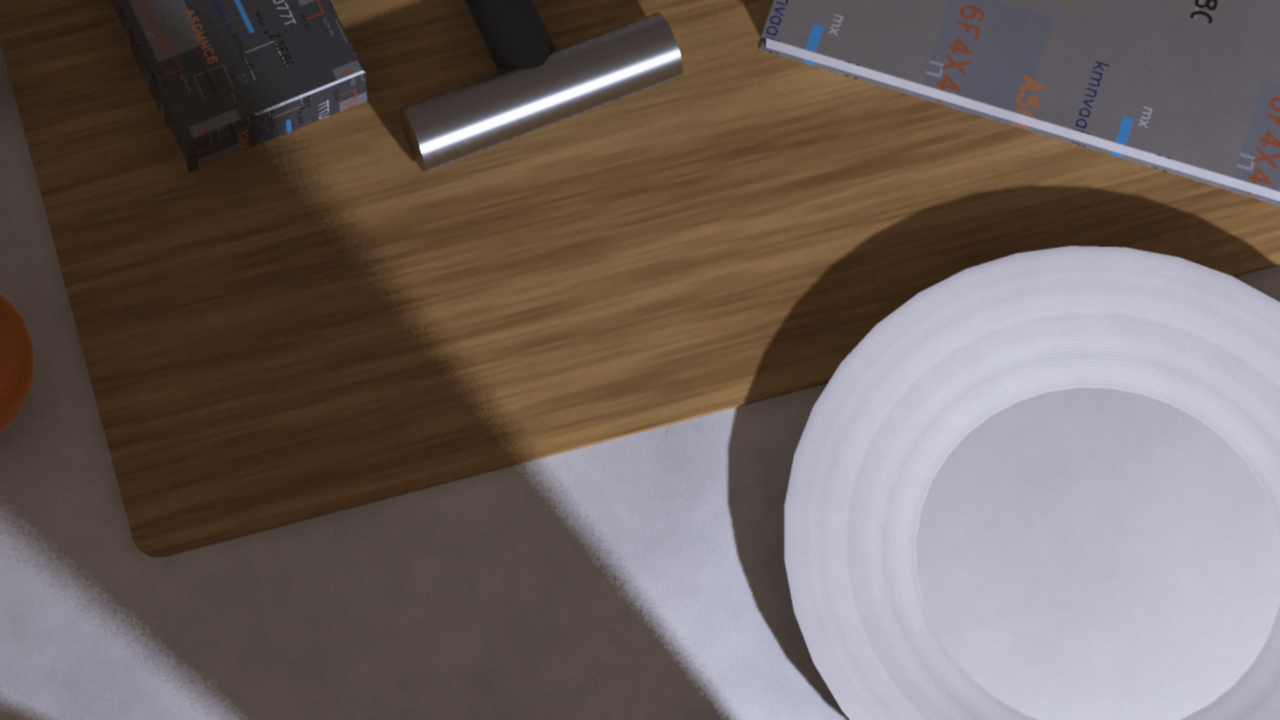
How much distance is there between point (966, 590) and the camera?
168.1 centimetres

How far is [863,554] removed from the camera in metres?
1.678

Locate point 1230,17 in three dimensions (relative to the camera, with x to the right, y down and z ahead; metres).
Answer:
(0.236, -0.137, 1.767)

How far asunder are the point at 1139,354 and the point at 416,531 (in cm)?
28.8

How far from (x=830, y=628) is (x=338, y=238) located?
0.251m

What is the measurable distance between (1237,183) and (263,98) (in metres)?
0.384

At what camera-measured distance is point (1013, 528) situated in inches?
66.60

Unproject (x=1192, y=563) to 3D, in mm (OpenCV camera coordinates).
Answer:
(211, 78, 1688)

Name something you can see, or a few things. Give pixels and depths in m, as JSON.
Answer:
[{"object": "hammer", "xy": [536, 81], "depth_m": 1.732}]

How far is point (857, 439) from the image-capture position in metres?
1.691

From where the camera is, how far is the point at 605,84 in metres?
1.738

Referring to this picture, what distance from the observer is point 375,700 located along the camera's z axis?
65.42 inches

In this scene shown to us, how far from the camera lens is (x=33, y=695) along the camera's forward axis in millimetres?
1658

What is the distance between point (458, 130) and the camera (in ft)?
5.660

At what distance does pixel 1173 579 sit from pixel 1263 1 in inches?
9.71
